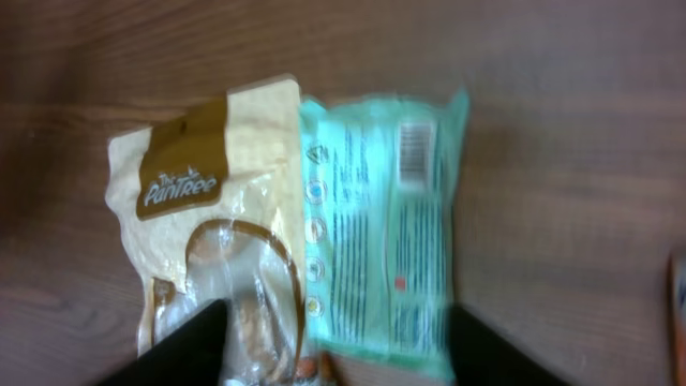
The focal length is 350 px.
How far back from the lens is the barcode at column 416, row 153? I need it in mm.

146

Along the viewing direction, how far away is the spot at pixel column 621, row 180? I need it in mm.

141

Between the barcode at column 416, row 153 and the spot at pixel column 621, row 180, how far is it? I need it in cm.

8.4

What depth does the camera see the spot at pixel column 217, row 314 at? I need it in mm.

86

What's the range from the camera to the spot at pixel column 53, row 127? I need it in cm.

27.0

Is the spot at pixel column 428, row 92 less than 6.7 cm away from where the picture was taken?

no

